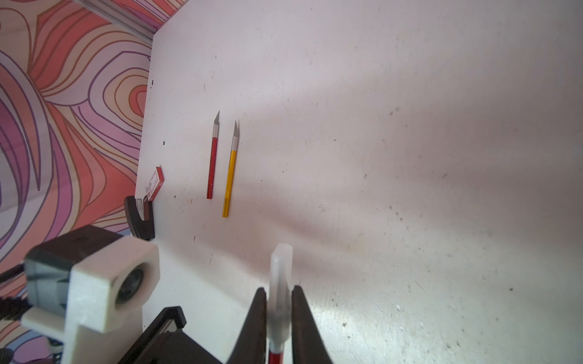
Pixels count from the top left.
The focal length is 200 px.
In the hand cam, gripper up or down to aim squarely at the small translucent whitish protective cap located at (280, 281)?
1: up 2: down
1

